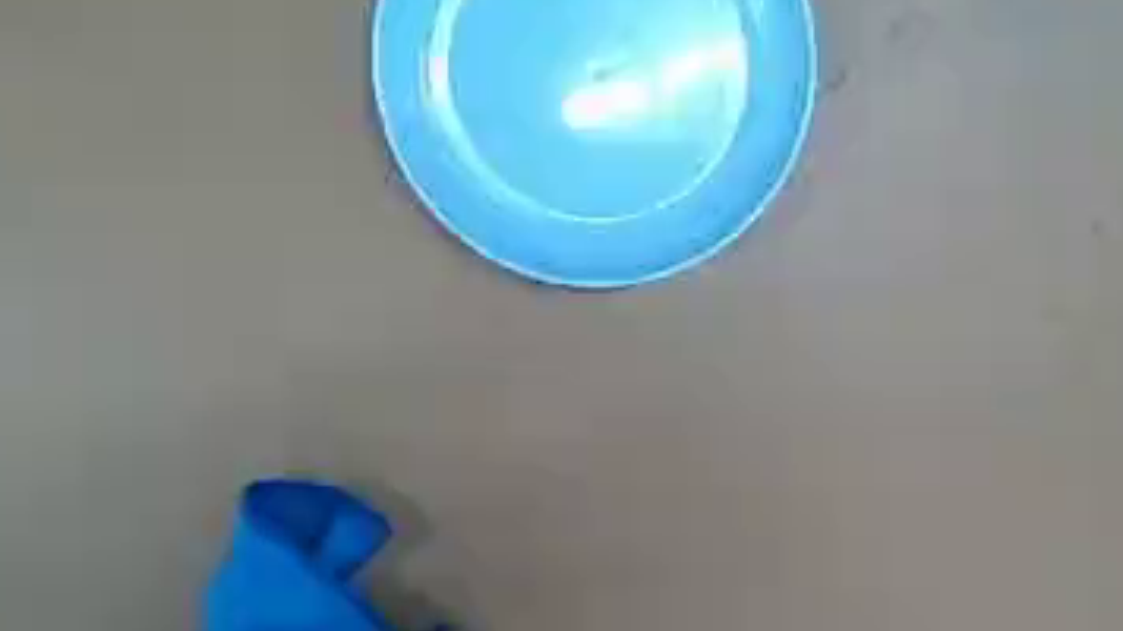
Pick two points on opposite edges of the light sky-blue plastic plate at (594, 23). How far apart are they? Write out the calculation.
True span ~ 19.8 cm
Opposite edges: (373, 58), (815, 58)
Span in pixels = 815 - 373 = 442 px
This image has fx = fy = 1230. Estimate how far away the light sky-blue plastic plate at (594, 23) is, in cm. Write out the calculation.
Depth = focal length * true span / span in pixels = 1230 * 19.8 / 442 = 55.1 cm
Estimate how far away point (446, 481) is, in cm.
60.0
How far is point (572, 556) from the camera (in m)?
0.612
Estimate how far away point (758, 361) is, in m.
0.599
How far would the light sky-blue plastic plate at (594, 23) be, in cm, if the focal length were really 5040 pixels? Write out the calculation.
Depth = focal length * true span / span in pixels = 5040 * 19.8 / 442 = 225.8 cm
